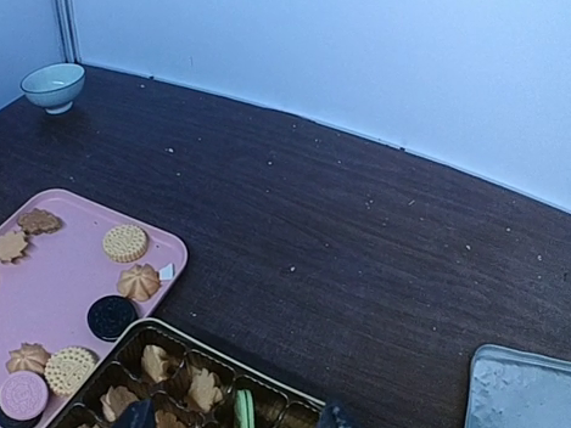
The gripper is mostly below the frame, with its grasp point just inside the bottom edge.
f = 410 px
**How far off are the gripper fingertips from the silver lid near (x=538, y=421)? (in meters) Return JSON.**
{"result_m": 0.373}

